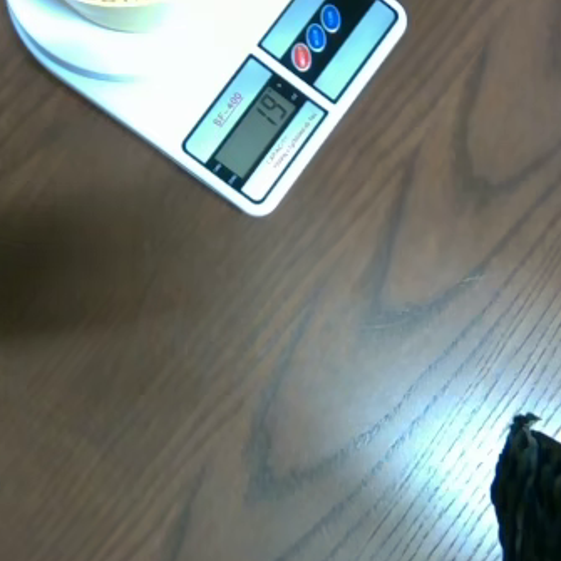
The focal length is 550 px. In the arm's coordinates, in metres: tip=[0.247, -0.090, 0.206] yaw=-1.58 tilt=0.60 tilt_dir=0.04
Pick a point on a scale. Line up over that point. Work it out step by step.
Scale: pixel (231, 86)
Going straight down, the gripper lands at: (256, 380)
Gap right in the image ≈ -0.015 m
Gap up in the image ≈ 0.163 m
Image right, in the arm's axes = (cos(yaw), sin(yaw)) = (cos(-1.58), sin(-1.58)) = (-0.009, -1.000)
Image up, in the arm's axes = (-sin(yaw), cos(yaw)) = (1.000, -0.009)
Move = gap right × image right + gap up × image up = -0.015 × (-0.009, -1.000) + 0.163 × (1.000, -0.009) = (0.163, 0.014) m
New position = tip + move = (0.247, -0.090) + (0.163, 0.014) = (0.410, -0.076) m
Distance to move = √(0.163² + 0.014²) = 0.164 m
Lined up before moving (within 0.02 m)? 0.164 ≥ 0.02, so no
